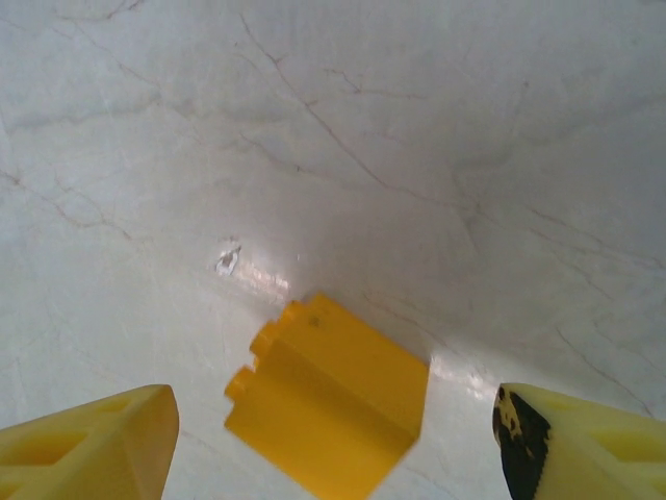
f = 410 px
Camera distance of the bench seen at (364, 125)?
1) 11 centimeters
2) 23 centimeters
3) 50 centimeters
1)
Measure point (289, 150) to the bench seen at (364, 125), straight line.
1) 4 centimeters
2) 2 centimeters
2)
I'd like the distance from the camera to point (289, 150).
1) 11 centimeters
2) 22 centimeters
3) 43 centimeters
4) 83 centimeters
1)
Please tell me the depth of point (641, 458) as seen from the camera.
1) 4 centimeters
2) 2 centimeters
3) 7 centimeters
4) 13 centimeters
3)
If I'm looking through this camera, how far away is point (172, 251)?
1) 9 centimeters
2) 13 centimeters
2)
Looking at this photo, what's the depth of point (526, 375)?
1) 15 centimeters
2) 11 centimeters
2)
